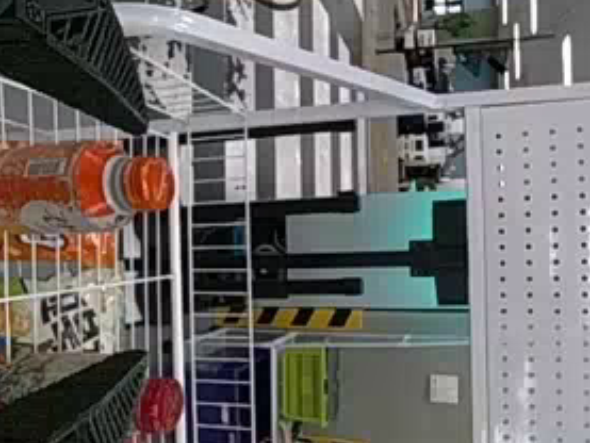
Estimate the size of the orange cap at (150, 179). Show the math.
Real size ≈ 3.4 cm
Edge pixels: (150, 158), (150, 209)
Size in the image = 209 - 158 = 51 px
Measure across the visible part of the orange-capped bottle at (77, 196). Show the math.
Real size ≈ 5.9 cm
Edge pixels: (77, 143), (77, 231)
Size in the image = 231 - 143 = 88 px
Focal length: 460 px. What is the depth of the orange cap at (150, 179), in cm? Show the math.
Distance = focal length * real size / size in the image = 460 * 3.4 / 51 = 30.7 cm
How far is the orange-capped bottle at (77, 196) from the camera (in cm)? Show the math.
Distance = focal length * real size / size in the image = 460 * 5.9 / 88 = 30.8 cm
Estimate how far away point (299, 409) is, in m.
1.883
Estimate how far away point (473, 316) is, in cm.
46.8
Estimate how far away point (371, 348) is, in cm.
213.5
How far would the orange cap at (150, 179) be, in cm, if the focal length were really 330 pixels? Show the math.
Distance = focal length * real size / size in the image = 330 * 3.4 / 51 = 22.0 cm
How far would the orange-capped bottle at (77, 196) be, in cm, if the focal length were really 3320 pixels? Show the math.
Distance = focal length * real size / size in the image = 3320 * 5.9 / 88 = 222.6 cm
